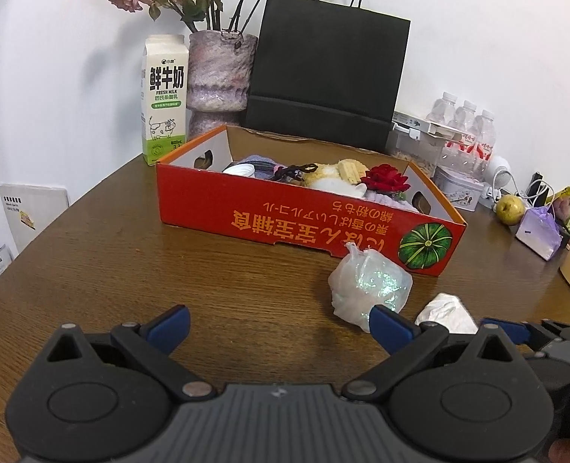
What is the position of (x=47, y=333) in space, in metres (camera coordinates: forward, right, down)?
(0.144, -0.178, 0.075)

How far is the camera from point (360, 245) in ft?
0.884

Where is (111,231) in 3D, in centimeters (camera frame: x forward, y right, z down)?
(26.4, -18.8, -0.1)

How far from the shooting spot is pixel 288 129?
462mm

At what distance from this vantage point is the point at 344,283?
0.187 meters

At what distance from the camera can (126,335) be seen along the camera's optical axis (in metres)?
0.079

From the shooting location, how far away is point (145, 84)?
0.359 m

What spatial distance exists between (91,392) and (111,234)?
25.7 cm

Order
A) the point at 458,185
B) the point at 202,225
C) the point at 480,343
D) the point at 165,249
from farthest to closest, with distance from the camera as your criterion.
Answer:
the point at 458,185 > the point at 202,225 > the point at 165,249 > the point at 480,343

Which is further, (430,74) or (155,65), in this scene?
(430,74)

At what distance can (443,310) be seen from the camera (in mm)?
213

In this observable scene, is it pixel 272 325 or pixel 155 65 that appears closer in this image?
pixel 272 325

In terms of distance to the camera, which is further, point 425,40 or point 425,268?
point 425,40

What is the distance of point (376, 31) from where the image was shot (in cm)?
36.2

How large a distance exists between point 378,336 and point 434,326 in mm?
37

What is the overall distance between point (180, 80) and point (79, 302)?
37.1cm

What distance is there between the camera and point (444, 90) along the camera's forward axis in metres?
0.498

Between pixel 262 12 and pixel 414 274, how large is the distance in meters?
0.549

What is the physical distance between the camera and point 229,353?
173 millimetres

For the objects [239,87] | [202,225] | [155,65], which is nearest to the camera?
[202,225]

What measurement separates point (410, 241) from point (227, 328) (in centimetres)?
18.9

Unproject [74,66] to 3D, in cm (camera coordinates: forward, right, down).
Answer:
(46.3, -52.6, -42.3)

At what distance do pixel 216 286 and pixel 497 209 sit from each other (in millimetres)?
597
